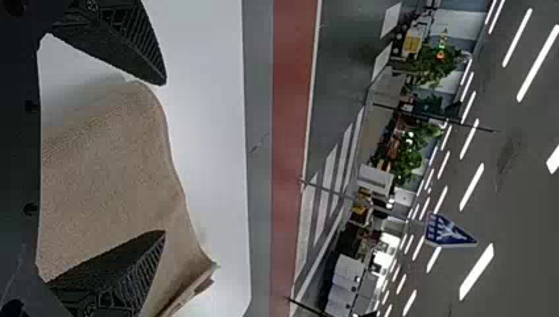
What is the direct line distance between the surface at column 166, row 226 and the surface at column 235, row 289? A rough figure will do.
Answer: about 0.39 m
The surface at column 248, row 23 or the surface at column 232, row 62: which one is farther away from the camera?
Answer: the surface at column 248, row 23
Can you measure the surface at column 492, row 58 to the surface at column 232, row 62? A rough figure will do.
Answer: about 10.49 m
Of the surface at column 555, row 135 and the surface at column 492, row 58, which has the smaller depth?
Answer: the surface at column 555, row 135
